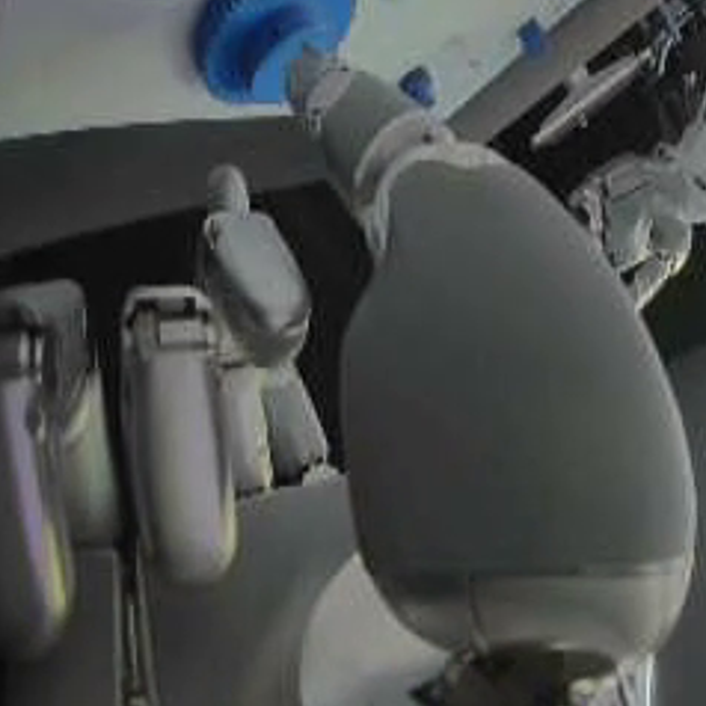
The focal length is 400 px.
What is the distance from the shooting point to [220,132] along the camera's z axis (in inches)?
7.38

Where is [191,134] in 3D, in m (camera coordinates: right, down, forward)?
(-0.079, -0.083, 0.172)

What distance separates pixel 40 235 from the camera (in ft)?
0.518

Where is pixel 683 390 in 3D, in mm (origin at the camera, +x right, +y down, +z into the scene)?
(2194, 308, 2184)

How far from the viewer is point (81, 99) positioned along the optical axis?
10.0 cm

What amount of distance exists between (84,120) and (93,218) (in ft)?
0.272

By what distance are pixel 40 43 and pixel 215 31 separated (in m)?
0.052

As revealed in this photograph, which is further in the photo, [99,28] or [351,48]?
[351,48]

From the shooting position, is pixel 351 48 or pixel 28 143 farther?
pixel 351 48

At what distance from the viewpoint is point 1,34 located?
0.062m

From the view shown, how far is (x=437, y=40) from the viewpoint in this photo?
0.206 meters

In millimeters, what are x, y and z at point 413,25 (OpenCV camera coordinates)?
(33, -134, 176)

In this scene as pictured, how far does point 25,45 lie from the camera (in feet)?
0.230

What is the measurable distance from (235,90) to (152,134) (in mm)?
61

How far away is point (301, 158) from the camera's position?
0.933ft

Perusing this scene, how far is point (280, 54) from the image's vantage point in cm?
10.6

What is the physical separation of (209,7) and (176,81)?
32 millimetres

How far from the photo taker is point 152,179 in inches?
7.28

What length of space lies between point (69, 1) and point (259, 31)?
2.23 inches
